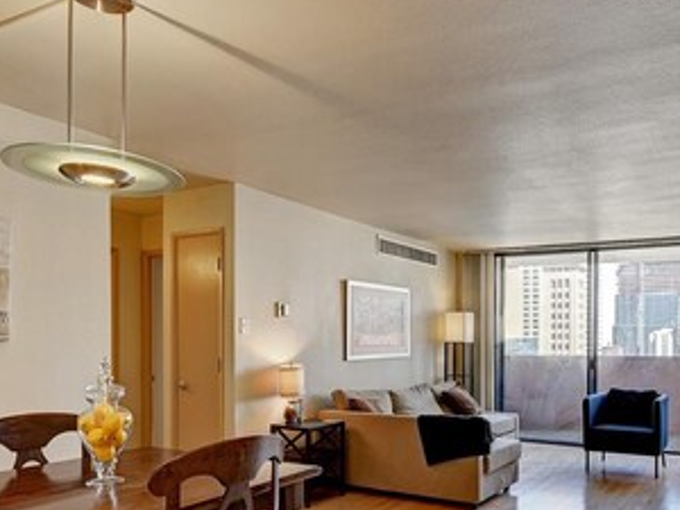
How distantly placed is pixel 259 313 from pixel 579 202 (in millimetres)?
2809

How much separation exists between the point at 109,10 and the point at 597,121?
2281 millimetres

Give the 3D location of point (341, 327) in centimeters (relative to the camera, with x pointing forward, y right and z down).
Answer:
(591, 5, 73)

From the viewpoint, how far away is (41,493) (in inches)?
82.8

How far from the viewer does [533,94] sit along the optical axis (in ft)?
9.63

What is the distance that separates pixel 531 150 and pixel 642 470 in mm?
3518

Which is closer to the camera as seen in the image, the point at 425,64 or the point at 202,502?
the point at 202,502

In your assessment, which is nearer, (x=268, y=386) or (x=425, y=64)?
(x=425, y=64)

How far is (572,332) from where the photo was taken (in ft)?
23.2

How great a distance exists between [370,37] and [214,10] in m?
0.57

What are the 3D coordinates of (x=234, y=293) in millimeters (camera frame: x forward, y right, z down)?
(4879, -756, 328)

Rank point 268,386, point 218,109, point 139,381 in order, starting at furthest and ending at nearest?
point 139,381, point 268,386, point 218,109

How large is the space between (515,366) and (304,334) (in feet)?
11.0

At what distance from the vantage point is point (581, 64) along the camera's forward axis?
2.60 metres

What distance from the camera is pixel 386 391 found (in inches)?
232

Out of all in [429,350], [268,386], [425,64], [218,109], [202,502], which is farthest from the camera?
[429,350]

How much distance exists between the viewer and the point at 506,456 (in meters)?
4.69

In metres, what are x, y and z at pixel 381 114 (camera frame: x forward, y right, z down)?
(3.38, 0.26, -0.73)

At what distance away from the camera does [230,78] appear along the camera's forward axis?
122 inches

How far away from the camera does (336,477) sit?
16.6 ft

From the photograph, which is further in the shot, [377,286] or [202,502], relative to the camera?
[377,286]

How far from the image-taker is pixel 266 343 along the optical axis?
5.10 m

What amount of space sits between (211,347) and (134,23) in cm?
289
